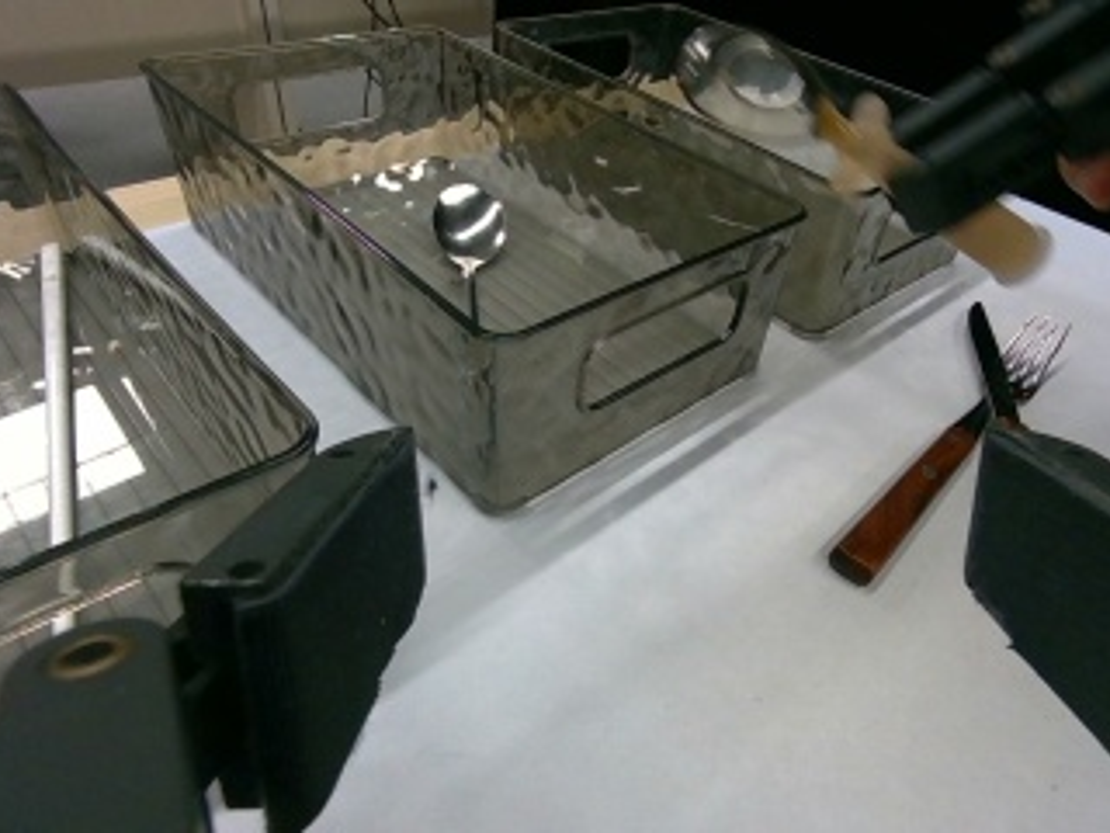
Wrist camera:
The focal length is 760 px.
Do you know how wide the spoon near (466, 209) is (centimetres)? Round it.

3 centimetres.

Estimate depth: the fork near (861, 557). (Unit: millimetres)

251 millimetres.

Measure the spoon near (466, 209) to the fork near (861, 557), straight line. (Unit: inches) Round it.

10 inches.

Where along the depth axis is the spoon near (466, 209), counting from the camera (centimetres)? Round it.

36 centimetres.

